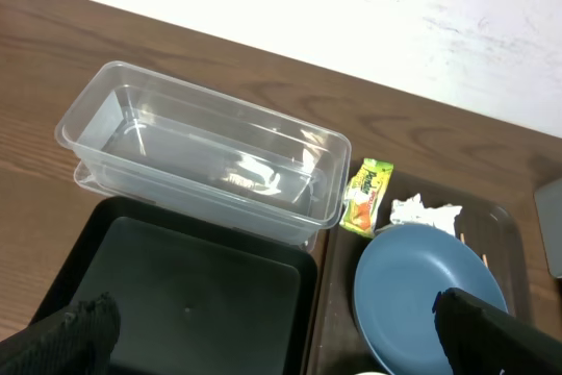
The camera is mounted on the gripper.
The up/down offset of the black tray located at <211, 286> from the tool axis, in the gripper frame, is 211 mm down.
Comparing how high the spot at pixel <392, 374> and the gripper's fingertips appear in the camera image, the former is lower.
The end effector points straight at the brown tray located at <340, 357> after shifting 77 mm to the right and 280 mm down.
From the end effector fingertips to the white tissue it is 434 mm.
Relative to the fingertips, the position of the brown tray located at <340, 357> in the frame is lower.
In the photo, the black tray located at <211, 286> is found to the left of the gripper.
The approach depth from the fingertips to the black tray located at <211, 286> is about 239 mm.
